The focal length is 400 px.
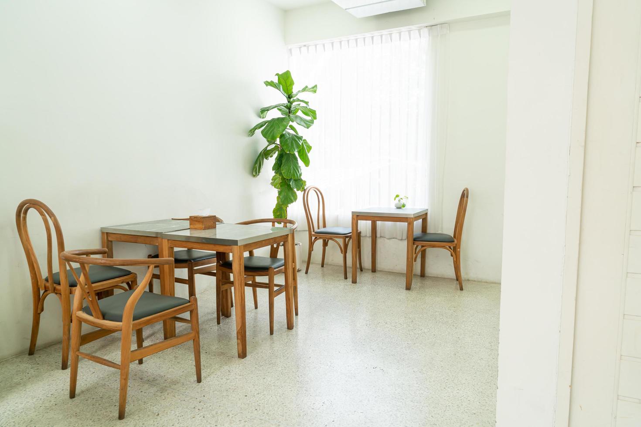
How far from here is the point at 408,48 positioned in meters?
4.57

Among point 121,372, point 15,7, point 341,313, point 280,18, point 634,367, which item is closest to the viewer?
point 634,367

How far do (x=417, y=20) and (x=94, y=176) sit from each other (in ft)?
11.9

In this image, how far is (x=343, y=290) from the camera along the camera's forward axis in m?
4.11

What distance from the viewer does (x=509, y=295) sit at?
120cm

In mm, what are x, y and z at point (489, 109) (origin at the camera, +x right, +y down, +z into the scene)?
(1784, -1101, 4246)

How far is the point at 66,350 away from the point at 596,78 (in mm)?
2876

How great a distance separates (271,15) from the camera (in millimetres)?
5023

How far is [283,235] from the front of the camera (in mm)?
2908

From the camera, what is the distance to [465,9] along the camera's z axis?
4.17 meters

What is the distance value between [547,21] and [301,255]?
4.23 metres

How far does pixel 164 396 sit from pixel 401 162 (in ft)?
11.5

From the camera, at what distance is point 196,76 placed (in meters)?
3.92

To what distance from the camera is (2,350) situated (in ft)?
8.38

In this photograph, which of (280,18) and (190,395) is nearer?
(190,395)

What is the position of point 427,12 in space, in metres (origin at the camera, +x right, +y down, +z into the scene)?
(1.17, -2.19, 4.36)

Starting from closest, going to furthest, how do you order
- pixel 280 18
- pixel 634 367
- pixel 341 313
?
1. pixel 634 367
2. pixel 341 313
3. pixel 280 18

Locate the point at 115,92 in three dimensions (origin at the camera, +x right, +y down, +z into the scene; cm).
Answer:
(-163, -96, 318)

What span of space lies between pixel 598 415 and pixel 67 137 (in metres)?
3.31

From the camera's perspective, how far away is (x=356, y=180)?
16.4 ft

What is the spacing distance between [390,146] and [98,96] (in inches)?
119

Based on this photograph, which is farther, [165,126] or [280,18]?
[280,18]

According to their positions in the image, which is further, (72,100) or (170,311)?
(72,100)
